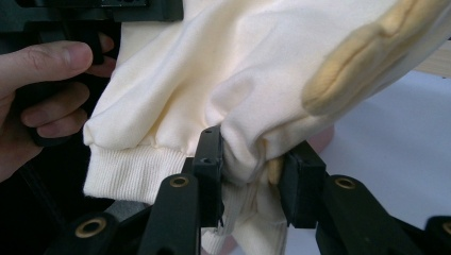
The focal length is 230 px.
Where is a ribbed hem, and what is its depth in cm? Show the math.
Position in the image: (127, 172)
Opposite edges: (132, 200), (138, 147)
Size in the image = sqrt((138 - 132)**2 + (200 - 147)**2) = 53 px
Real size ~ 2.8 cm
Depth = focal length * real size / size in the image = 230 * 2.8 / 53 = 12.2 cm
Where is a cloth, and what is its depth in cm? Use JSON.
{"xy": [265, 66], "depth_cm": 8.4}
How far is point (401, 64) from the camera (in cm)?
7.8
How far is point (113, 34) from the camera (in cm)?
16.7
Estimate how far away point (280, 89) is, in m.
0.079
